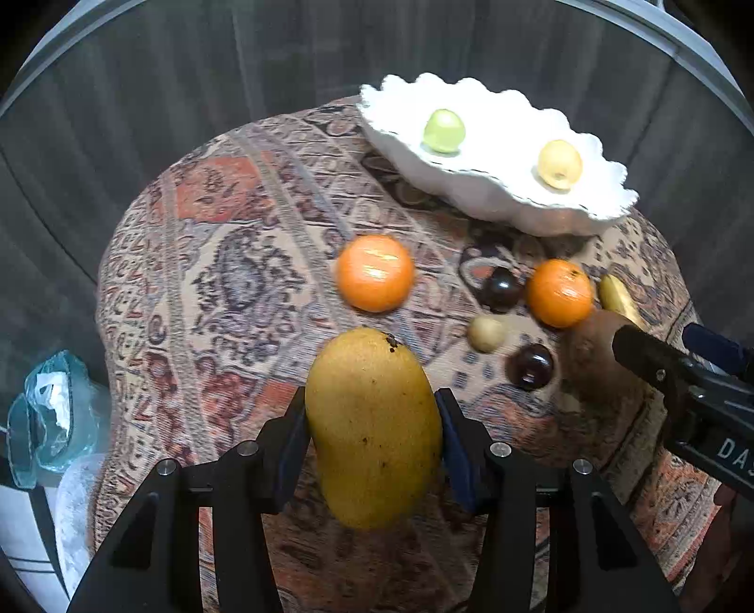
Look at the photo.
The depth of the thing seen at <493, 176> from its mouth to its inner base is 5.9cm.
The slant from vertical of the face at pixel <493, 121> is 52°.
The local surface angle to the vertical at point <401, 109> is 44°.
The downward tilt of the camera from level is 58°.
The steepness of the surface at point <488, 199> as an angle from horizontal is 67°.
